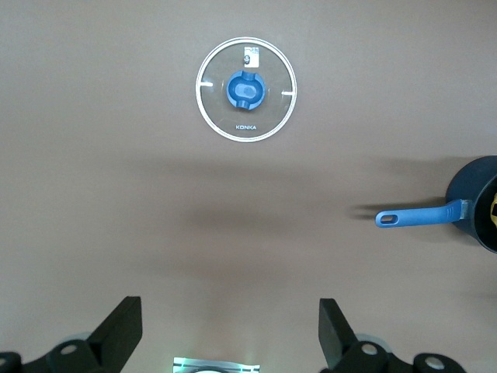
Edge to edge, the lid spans 17 cm.
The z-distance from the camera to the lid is 47 cm.
